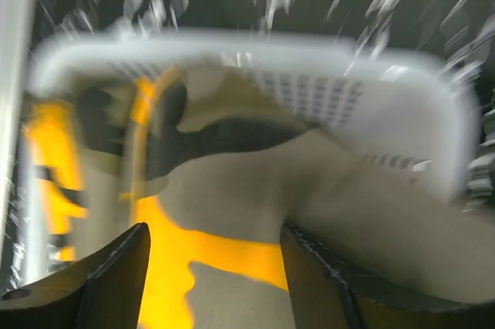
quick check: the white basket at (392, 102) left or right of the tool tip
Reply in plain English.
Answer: In this image, the white basket at (392, 102) sits on the gripper's right.
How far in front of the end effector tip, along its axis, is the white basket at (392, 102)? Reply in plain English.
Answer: Along the gripper's pointing direction, the white basket at (392, 102) lies ahead of the fingertips by 0.081 metres.
